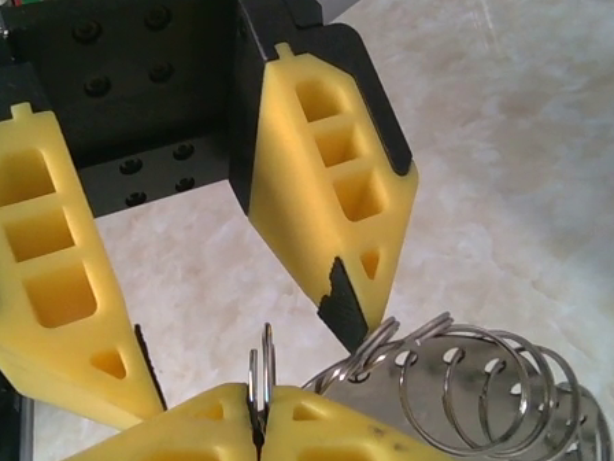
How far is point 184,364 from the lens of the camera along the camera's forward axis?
43.1cm

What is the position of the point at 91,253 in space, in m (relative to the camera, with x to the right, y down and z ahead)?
(-0.040, 0.004, 0.096)

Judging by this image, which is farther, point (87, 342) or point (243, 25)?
point (243, 25)

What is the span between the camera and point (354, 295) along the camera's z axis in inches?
4.42

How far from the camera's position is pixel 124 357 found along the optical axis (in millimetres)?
93

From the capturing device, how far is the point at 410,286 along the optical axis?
38.4 cm

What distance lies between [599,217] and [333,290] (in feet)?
0.963

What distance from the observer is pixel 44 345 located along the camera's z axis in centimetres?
8.9

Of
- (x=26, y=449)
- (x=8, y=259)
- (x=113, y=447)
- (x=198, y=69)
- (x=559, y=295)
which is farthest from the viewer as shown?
(x=26, y=449)

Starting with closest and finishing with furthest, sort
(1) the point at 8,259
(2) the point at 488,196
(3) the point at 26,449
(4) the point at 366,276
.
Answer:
(1) the point at 8,259 < (4) the point at 366,276 < (2) the point at 488,196 < (3) the point at 26,449

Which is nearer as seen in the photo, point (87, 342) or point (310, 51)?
point (87, 342)

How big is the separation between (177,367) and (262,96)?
34.9cm

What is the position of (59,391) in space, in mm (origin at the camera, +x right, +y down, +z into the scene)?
(-45, 29, 94)

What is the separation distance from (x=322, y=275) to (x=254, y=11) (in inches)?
2.51

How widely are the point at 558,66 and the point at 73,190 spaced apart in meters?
0.458

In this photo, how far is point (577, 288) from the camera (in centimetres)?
33.0

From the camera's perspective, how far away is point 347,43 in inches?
5.07

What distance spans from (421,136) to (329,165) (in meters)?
0.374

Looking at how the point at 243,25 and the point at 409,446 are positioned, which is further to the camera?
the point at 243,25

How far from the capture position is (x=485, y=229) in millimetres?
386

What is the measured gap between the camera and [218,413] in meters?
0.081

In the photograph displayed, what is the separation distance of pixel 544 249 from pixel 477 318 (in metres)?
0.063

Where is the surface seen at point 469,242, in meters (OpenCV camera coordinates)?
(0.112, 0.008, 0.386)
